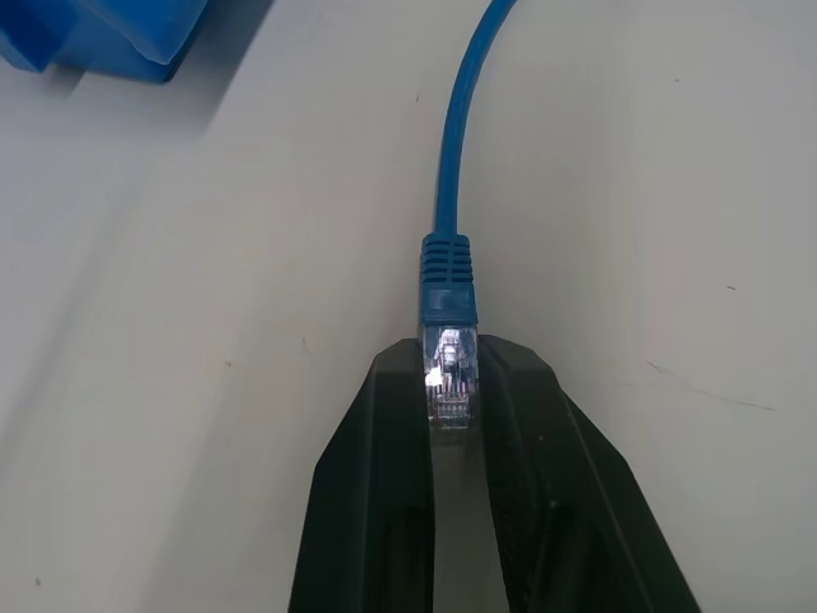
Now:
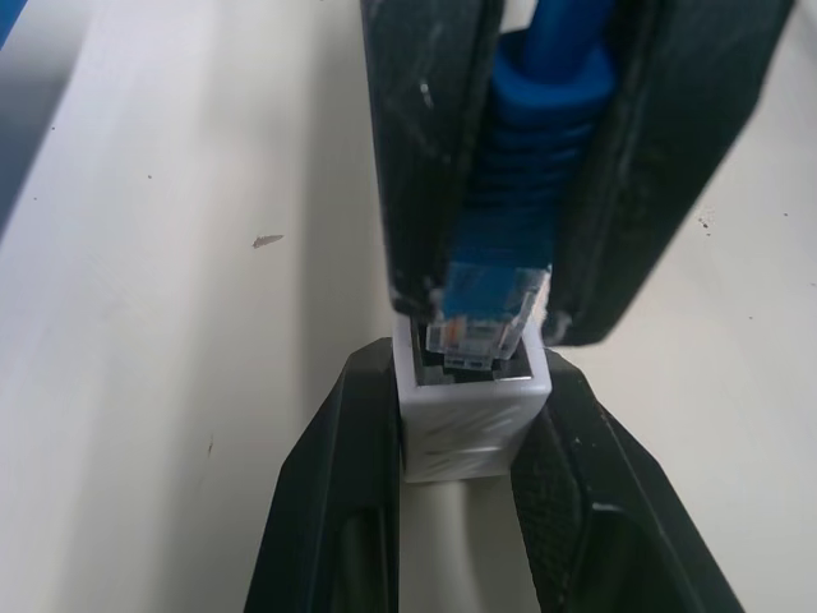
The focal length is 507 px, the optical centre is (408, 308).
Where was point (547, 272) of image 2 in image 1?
on the gripper
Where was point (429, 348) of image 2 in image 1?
on the gripper
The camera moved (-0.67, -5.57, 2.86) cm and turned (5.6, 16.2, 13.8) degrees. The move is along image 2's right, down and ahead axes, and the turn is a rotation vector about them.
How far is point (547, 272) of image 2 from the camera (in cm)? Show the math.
Same point in image 1: it moves with the camera, so can't triangulate
Depth by eye: about 5.7 cm
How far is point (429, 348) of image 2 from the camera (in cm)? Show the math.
Same point in image 1: it moves with the camera, so can't triangulate
Depth by eye: about 6.9 cm
